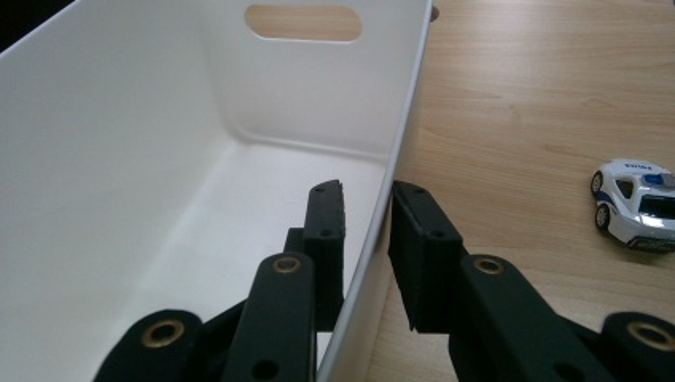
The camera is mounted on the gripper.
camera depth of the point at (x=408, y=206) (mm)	91
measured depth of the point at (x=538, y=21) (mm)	363
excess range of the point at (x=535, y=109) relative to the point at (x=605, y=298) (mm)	92
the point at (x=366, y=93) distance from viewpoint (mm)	252
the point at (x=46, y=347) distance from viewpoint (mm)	185
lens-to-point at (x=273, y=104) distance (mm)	283
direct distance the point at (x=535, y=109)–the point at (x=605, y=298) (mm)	162
